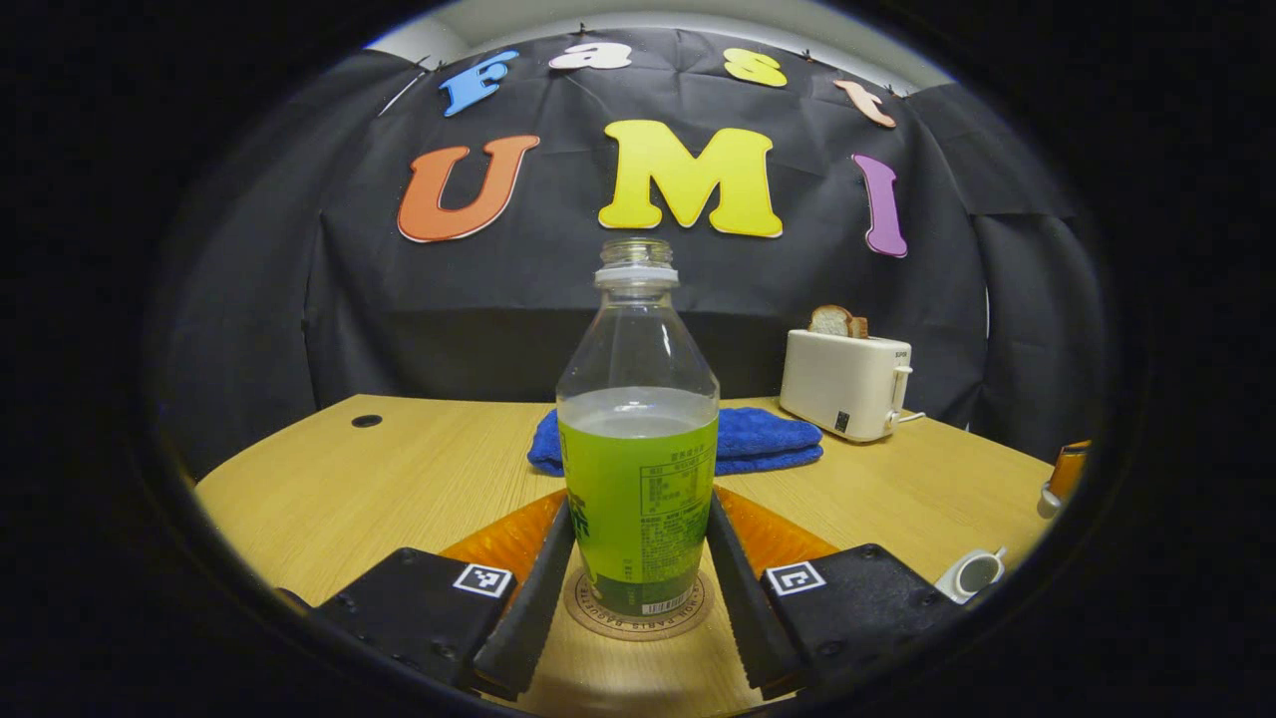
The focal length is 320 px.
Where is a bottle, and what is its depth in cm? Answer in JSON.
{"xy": [640, 382], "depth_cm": 9.3}
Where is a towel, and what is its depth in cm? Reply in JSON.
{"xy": [769, 442], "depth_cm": 29.7}
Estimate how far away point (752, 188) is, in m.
0.438
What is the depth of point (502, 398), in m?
0.486
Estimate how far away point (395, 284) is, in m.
0.422
